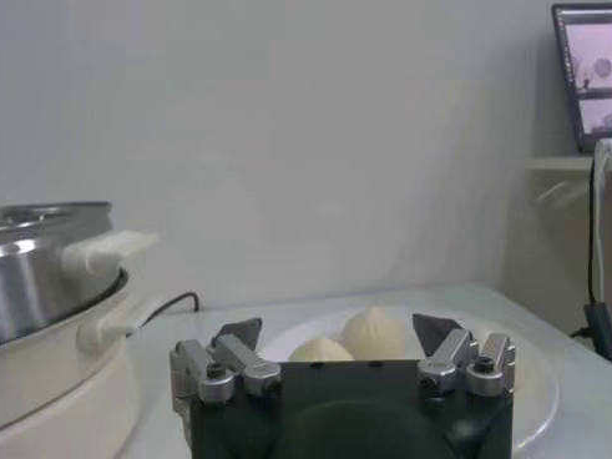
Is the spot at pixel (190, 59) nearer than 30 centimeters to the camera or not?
no
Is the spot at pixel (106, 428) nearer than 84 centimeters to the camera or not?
yes
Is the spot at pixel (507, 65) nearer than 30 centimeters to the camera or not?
no
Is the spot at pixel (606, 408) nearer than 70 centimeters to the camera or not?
yes
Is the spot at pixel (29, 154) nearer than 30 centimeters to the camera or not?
no
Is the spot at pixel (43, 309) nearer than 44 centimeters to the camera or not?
yes
